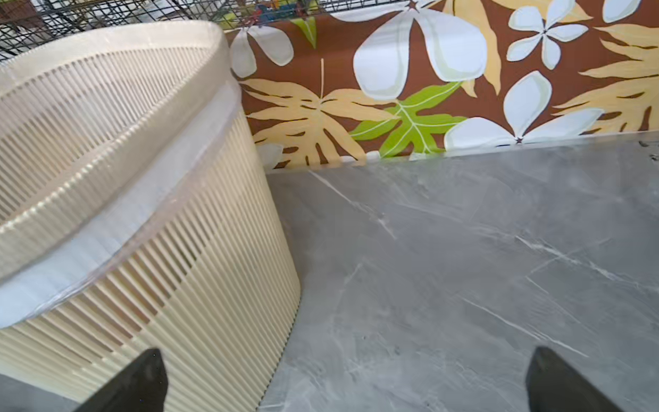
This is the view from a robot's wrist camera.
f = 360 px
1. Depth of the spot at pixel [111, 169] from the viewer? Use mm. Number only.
178
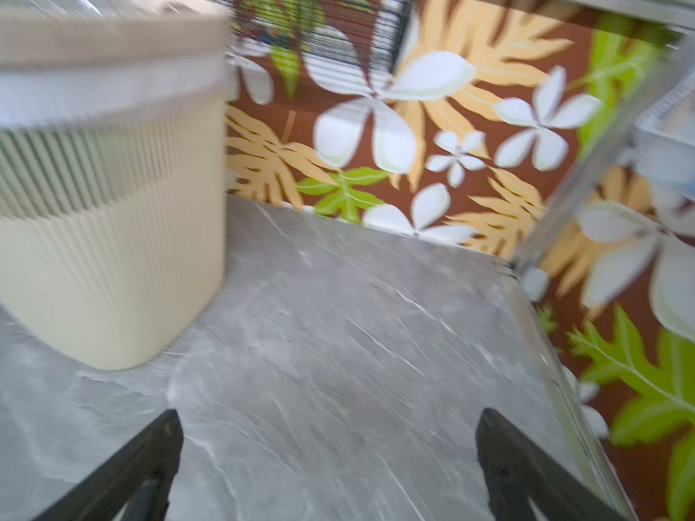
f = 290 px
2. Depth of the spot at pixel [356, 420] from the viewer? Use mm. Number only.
327
